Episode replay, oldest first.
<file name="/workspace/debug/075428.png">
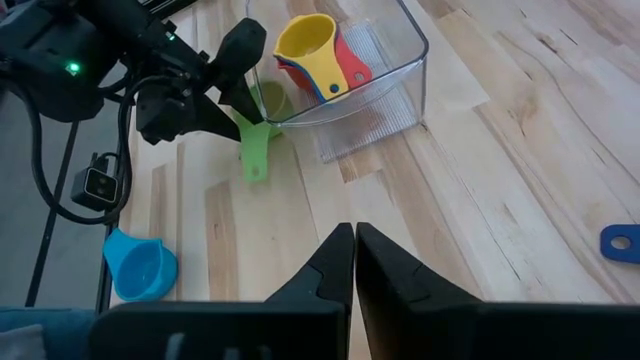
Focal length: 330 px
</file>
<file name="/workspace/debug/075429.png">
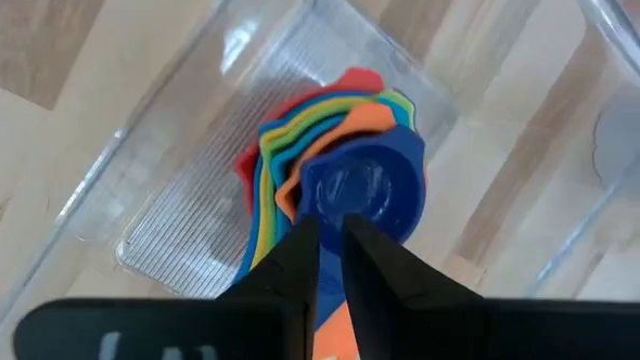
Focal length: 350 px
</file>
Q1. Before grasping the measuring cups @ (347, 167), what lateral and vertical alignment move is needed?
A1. 1.0 cm right, then 0.6 cm up

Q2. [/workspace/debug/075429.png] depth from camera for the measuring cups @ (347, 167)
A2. 14.3 cm

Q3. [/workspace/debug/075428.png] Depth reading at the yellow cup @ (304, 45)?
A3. 37.9 cm

